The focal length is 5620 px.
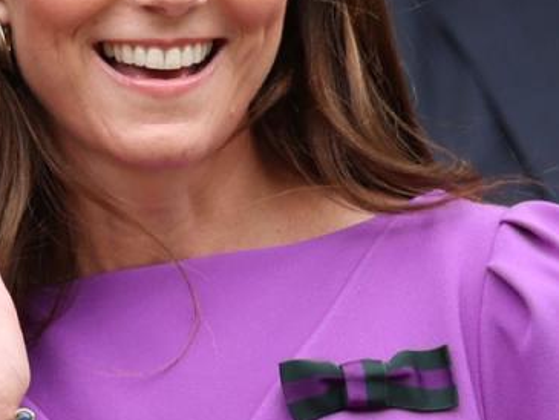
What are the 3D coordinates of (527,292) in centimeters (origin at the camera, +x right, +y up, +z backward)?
(27, -9, -624)

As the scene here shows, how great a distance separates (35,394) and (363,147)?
21.0 inches

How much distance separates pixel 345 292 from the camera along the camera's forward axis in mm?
6464

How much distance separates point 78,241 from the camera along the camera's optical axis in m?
6.67

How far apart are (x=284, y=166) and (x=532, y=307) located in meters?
0.64

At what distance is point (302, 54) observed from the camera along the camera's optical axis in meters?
6.82

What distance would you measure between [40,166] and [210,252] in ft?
0.74

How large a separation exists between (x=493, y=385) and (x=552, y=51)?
6.68 ft

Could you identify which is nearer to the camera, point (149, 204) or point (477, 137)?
point (149, 204)

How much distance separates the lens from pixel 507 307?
6294 mm

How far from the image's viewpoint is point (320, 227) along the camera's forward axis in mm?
6654

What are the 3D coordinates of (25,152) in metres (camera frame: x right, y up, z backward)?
(-0.30, 0.07, -6.62)

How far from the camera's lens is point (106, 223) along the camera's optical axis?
6.67 meters

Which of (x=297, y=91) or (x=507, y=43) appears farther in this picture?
(x=507, y=43)

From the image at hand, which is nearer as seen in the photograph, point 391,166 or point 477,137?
point 391,166

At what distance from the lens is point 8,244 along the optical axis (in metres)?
6.48

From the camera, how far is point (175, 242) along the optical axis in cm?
664

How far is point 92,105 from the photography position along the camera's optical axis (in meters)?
6.42

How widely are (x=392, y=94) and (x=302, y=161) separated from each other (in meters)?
0.19

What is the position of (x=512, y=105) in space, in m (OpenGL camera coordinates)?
(0.34, 0.15, -8.11)

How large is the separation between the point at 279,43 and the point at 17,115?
1.09ft
